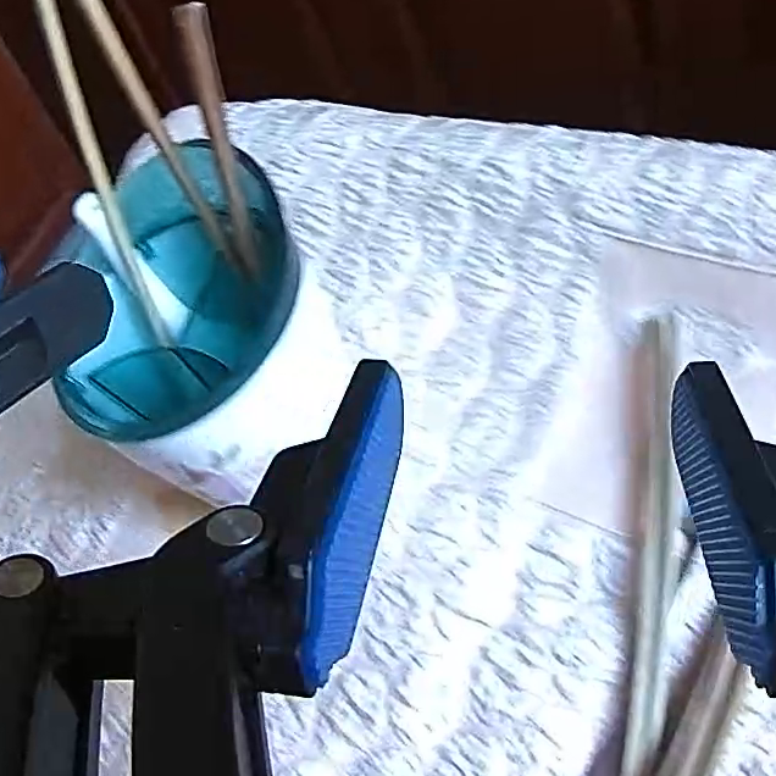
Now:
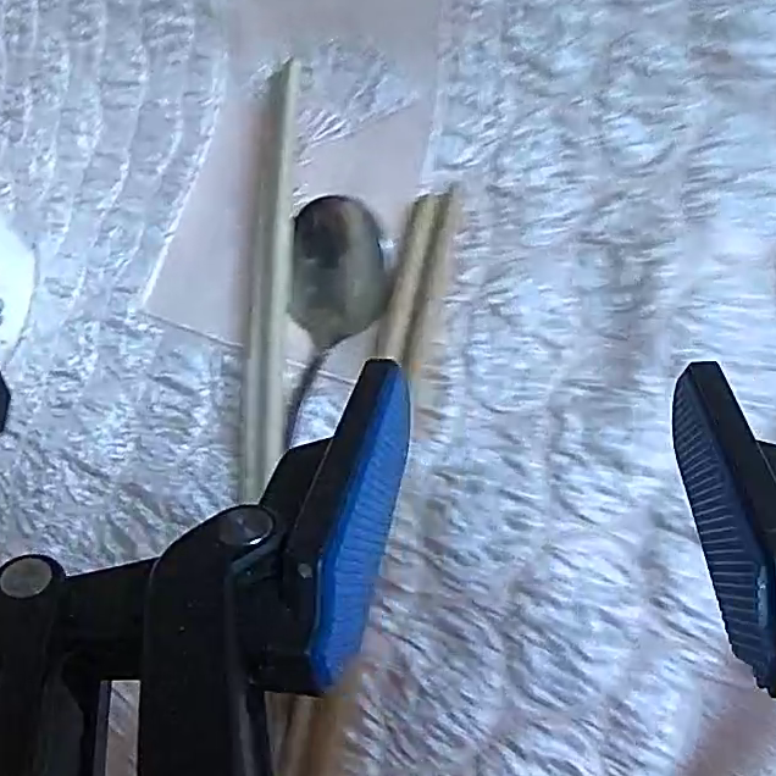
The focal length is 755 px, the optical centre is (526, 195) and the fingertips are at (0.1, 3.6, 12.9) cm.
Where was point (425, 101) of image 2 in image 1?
out of view
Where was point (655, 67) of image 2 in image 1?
out of view
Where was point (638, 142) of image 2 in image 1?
out of view
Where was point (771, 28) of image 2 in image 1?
out of view
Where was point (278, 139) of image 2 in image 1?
[659, 378]
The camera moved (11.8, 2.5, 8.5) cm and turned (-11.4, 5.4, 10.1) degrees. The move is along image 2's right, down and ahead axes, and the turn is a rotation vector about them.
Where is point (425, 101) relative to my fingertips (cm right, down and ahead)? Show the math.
Same point in image 1: out of view, so can't triangulate
Estimated depth: about 23.3 cm
Right of the camera = (x - centre x) * depth / focal length = (425 - 526) * 23.3 / 755 = -3.1 cm
Down from the camera = (y - centre y) * depth / focal length = (101 - 195) * 23.3 / 755 = -2.9 cm
From the fingertips = (right, down, depth) - fingertips = (-3.1, -2.9, 23.3) - (0.1, 3.6, 12.9) = (-3.2, -6.5, 10.4) cm
Between the fingers? no
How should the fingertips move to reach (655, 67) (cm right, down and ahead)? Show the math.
Same point in image 1: out of view, so can't triangulate
Estimated depth: about 21.0 cm
Right of the camera = (x - centre x) * depth / focal length = (655 - 526) * 21.0 / 755 = 3.6 cm
Down from the camera = (y - centre y) * depth / focal length = (67 - 195) * 21.0 / 755 = -3.6 cm
From the fingertips = (right, down, depth) - fingertips = (3.6, -3.6, 21.0) - (0.1, 3.6, 12.9) = (3.5, -7.2, 8.1) cm
Between the fingers? no
